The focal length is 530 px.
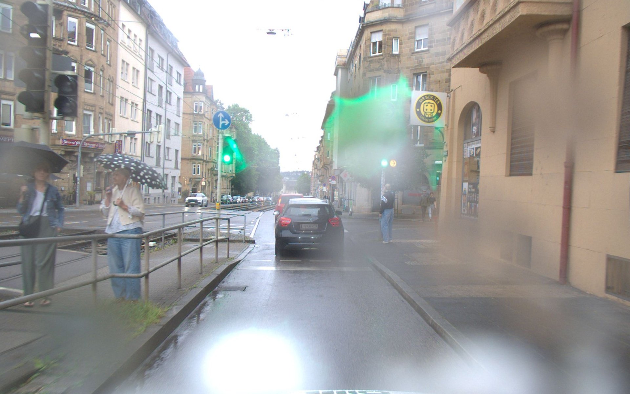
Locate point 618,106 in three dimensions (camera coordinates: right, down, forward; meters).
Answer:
(4.29, -1.20, 7.61)

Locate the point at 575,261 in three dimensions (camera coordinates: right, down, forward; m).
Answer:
(4.16, 1.06, 8.66)

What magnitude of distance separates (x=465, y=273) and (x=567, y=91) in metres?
3.52

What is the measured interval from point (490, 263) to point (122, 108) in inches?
1946

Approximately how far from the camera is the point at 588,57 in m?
8.52

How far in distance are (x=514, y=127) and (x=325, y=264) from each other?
512 centimetres

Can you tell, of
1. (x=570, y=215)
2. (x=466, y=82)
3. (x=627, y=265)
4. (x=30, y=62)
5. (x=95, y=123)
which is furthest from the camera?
(x=95, y=123)

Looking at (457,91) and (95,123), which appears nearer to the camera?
(457,91)

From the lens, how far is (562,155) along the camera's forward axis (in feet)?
30.2

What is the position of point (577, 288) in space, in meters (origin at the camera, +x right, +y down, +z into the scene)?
(4.03, 1.41, 8.29)

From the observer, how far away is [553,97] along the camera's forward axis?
938 cm

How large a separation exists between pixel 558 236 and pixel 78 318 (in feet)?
25.1

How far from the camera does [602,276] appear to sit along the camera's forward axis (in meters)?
7.86

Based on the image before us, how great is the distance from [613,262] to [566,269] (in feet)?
3.47

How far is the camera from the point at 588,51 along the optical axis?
27.9 feet

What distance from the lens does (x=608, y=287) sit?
770cm

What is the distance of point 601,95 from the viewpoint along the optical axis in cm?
803

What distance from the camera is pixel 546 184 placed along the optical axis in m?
9.76

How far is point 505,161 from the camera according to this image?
11.8 meters

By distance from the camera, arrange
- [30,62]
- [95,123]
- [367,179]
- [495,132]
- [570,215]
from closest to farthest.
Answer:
[30,62] < [570,215] < [495,132] < [367,179] < [95,123]

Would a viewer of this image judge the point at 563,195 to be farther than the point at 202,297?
Yes

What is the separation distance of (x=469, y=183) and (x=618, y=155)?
7.56 meters

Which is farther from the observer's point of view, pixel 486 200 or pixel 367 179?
pixel 367 179
